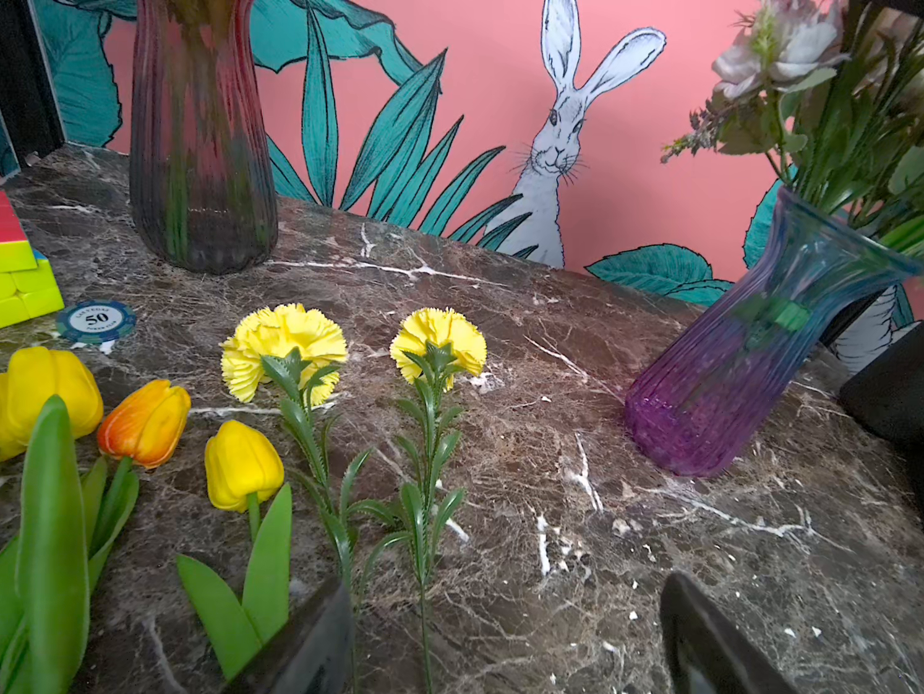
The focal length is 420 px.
If a scanner bar swept this photo starting at its right side, which would it pass over later, the purple vase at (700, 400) or the yellow carnation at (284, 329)?
a: the yellow carnation b: the purple vase

a

Taking x to grow rightward, would the offset dx = x_centre - x_object for the yellow carnation be negative or positive?
a: positive b: negative

a

From which side should air be blown at the purple vase to move it away from the photo's middle, right or left?
a: right b: left

b

